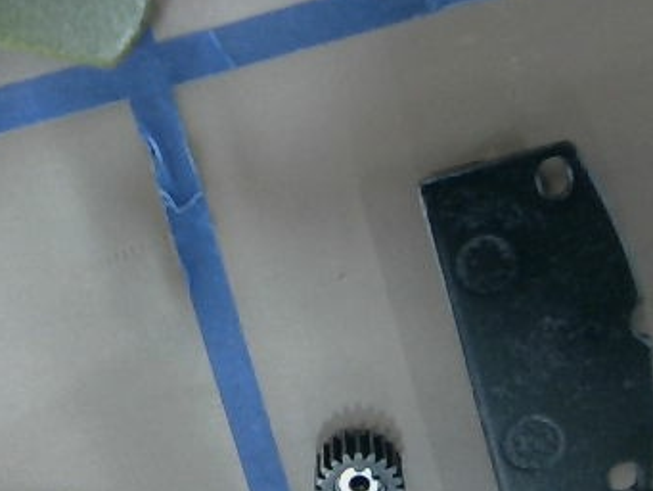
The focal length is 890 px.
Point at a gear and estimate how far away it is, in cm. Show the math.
Position in the image: (360, 484)
Edge pixels: (316, 479), (403, 479)
Span in the image = 403 - 316 = 87 px
Actual span: about 2.1 cm
Depth = focal length * actual span / span in the image = 890 * 2.1 / 87 = 21.5 cm
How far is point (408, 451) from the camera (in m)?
0.222
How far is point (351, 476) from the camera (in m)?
0.216
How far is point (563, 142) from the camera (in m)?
0.192
